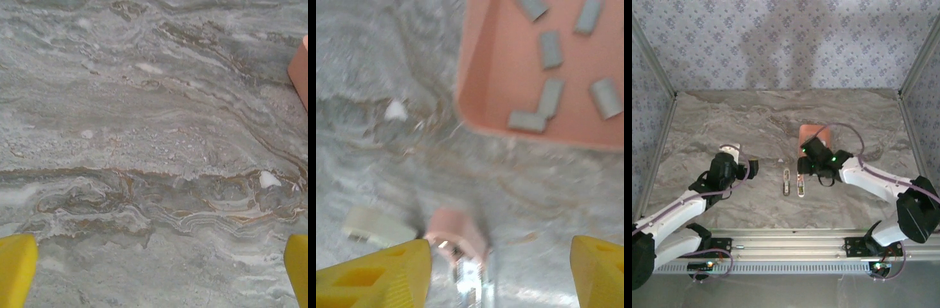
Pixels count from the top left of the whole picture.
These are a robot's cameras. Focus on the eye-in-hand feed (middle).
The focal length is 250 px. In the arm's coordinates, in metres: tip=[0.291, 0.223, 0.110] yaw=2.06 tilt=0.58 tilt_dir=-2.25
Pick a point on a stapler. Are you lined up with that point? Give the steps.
Stapler: pixel (457, 233)
Where the gripper would land: (532, 212)
Error right in the picture ≈ -0.032 m
Error up in the picture ≈ -0.002 m
Picture right, in the arm's axes = (cos(yaw), sin(yaw)) = (cos(2.06), sin(2.06)) = (-0.470, 0.883)
Picture up, in the arm's axes = (-sin(yaw), cos(yaw)) = (-0.883, -0.470)
Move = error right * picture right + error up * picture up = -0.032 * (-0.470, 0.883) + (-0.002) * (-0.883, -0.470) = (0.017, -0.027) m
New position = tip + move = (0.291, 0.223) + (0.017, -0.027) = (0.308, 0.196) m
Distance to move = sqrt(0.017^2 + (-0.027)^2) = 0.032 m
Lined up (within 0.02 m)? 0.032 >= 0.02, so no
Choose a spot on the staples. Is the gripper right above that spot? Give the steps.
Staples: pixel (551, 96)
Where the gripper would land: (532, 212)
Error right in the picture ≈ 0.017 m
Error up in the picture ≈ 0.084 m
Picture right, in the arm's axes = (cos(yaw), sin(yaw)) = (cos(2.06), sin(2.06)) = (-0.470, 0.883)
Picture up, in the arm's axes = (-sin(yaw), cos(yaw)) = (-0.883, -0.470)
Move = error right * picture right + error up * picture up = 0.017 * (-0.470, 0.883) + 0.084 * (-0.883, -0.470) = (-0.082, -0.024) m
New position = tip + move = (0.291, 0.223) + (-0.082, -0.024) = (0.209, 0.199) m
Distance to move = sqrt((-0.082)^2 + (-0.024)^2) = 0.085 m
Lined up (within 0.02 m)? 0.085 >= 0.02, so no
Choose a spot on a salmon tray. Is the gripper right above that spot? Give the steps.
Salmon tray: pixel (484, 119)
Where the gripper would land: (532, 212)
Error right in the picture ≈ -0.033 m
Error up in the picture ≈ 0.072 m
Picture right, in the arm's axes = (cos(yaw), sin(yaw)) = (cos(2.06), sin(2.06)) = (-0.470, 0.883)
Picture up, in the arm's axes = (-sin(yaw), cos(yaw)) = (-0.883, -0.470)
Move = error right * picture right + error up * picture up = -0.033 * (-0.470, 0.883) + 0.072 * (-0.883, -0.470) = (-0.048, -0.063) m
New position = tip + move = (0.291, 0.223) + (-0.048, -0.063) = (0.243, 0.160) m
Distance to move = sqrt((-0.048)^2 + (-0.063)^2) = 0.079 m
Lined up (within 0.02 m)? 0.079 >= 0.02, so no
